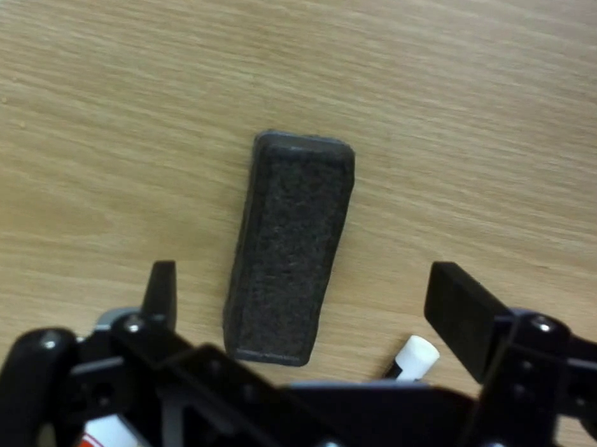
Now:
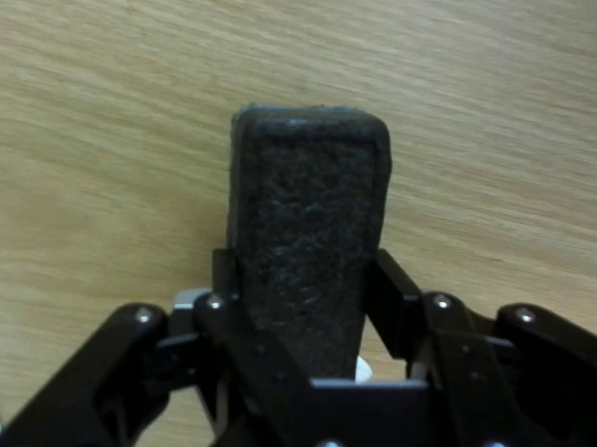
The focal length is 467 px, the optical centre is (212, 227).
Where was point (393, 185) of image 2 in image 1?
[460, 211]
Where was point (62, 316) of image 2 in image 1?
[195, 310]
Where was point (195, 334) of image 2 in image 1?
on the gripper
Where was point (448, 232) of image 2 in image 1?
[504, 246]
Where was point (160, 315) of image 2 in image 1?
on the gripper
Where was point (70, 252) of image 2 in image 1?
[203, 264]
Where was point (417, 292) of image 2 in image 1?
on the gripper
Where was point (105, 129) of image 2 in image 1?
[235, 173]
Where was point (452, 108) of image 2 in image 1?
[510, 151]
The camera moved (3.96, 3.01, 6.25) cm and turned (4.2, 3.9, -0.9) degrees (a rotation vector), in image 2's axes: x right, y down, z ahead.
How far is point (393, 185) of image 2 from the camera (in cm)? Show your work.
Match in image 1: (460, 211)
Lens distortion: small
Corrected for the turn = (460, 211) rotated by (-4.2, -3.9, 0.9) degrees = (421, 249)
Disparity in y = 249 - 185 = 64 px
Pixels from centre = 249 - 227 = 22 px
Depth = (focal length · move down - pixels from centre · move ahead) / disparity = (467 · 3.01 - 22 · 6.25) / 64 = (1405.67 - 137.5) / 64 = 1268.17 / 64 = 19.8 cm
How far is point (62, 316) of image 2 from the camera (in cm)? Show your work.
Match in image 1: (195, 310)
Lens distortion: small
Corrected for the turn = (195, 310) rotated by (-4.2, -3.9, 0.9) degrees = (161, 346)
Disparity in x = 161 - 62 = 99 px
Pixels from centre = 161 - 212 = -51 px
Depth = (focal length · move right - pixels from centre · move ahead) / disparity = (467 · 3.96 - (-51) · 6.25) / 99 = (1849.32 - (-318.75)) / 99 = 2168.07 / 99 = 21.9 cm
